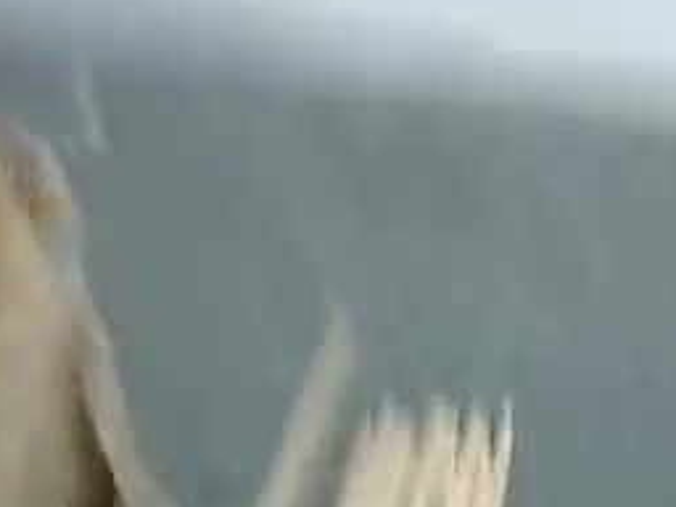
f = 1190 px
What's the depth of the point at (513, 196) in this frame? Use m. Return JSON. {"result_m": 0.42}
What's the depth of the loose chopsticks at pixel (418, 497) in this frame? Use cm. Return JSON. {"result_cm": 35}
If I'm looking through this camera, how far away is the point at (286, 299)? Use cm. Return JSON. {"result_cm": 40}
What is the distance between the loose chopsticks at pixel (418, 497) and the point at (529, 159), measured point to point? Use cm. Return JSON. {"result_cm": 14}
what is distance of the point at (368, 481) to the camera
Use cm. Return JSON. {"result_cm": 35}
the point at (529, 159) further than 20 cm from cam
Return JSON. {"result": true}
